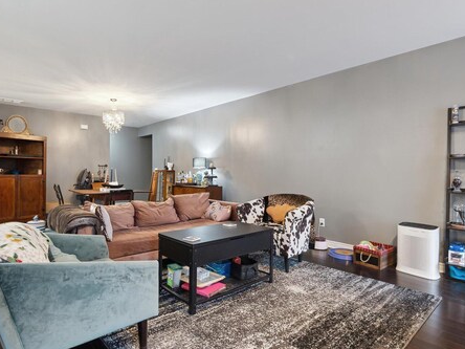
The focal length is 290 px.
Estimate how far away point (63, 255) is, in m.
2.125
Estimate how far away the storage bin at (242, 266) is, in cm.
294.9
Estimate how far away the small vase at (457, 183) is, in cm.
322.7
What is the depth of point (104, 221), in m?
3.043
